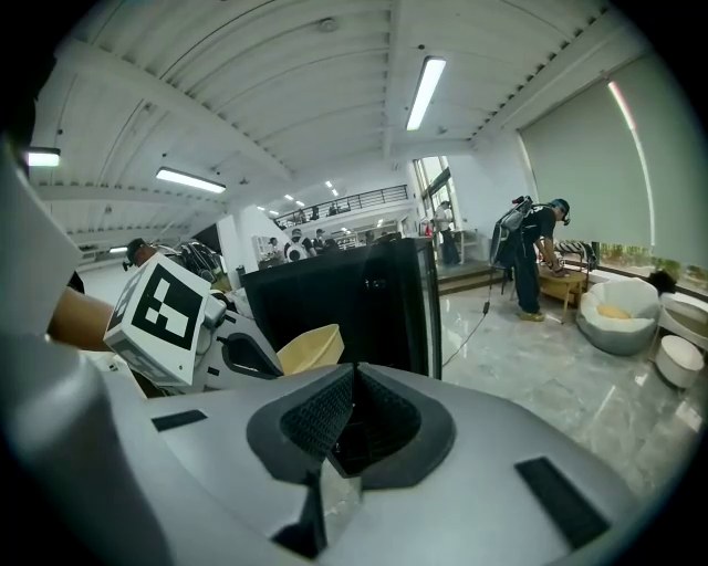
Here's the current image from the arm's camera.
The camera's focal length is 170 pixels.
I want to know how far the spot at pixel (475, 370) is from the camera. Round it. about 110 cm
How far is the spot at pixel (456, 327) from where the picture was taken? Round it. about 178 cm
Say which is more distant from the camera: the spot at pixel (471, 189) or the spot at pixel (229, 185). the spot at pixel (471, 189)
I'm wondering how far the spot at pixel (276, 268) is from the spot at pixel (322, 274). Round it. about 11 cm
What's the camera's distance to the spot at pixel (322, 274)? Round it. about 42 cm
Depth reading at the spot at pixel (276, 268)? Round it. about 38 cm
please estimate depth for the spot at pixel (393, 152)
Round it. about 289 cm
